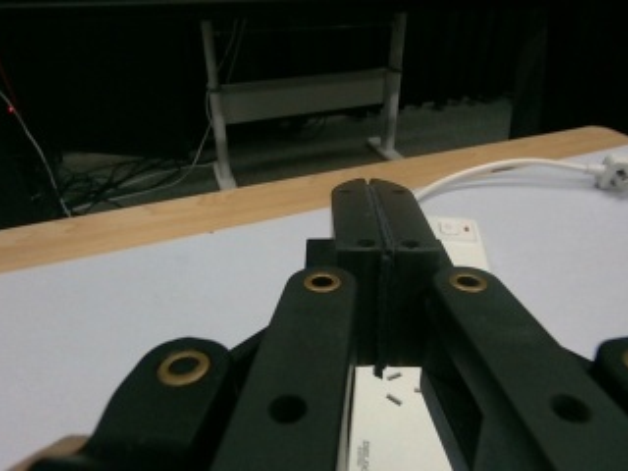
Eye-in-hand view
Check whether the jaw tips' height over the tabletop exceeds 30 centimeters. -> No
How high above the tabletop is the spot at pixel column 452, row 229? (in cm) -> 2.7 centimeters
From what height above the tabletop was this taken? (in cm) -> 21.5 centimeters
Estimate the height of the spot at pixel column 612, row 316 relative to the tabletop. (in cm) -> 0.0 centimeters
